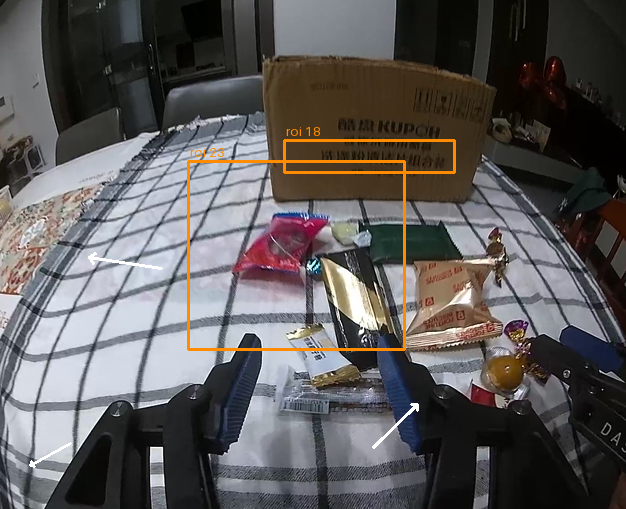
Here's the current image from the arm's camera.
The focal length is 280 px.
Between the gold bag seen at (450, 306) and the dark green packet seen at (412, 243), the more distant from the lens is the dark green packet.
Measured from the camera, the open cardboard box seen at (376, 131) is 0.239 m away.
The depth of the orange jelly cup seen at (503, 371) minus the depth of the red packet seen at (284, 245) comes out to -0.073 m.
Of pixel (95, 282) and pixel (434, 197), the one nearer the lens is pixel (95, 282).
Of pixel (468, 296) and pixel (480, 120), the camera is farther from pixel (480, 120).
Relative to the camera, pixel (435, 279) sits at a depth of 0.176 m.
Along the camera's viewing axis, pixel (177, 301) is 0.200 m out.
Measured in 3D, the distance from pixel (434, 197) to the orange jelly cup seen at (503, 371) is 0.213 m.
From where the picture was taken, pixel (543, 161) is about 1.721 m away.
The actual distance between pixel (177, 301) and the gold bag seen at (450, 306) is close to 0.200 m.
